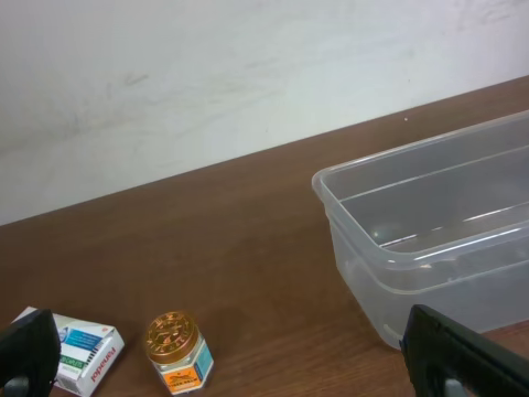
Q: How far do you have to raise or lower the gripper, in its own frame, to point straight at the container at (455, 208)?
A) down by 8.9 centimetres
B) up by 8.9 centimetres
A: A) down by 8.9 centimetres
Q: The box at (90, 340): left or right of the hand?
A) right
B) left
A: B) left
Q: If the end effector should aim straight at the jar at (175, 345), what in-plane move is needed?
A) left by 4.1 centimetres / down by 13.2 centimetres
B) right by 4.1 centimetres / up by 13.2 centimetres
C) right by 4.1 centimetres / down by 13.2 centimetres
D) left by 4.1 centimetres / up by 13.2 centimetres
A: A) left by 4.1 centimetres / down by 13.2 centimetres
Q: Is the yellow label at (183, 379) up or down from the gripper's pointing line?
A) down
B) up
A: A) down
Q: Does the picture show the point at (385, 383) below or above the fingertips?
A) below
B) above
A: A) below
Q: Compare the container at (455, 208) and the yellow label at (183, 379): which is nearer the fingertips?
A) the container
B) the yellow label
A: B) the yellow label
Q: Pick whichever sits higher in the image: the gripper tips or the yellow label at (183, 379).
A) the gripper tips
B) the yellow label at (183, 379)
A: A) the gripper tips
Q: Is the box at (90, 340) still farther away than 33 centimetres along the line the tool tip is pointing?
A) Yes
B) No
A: B) No
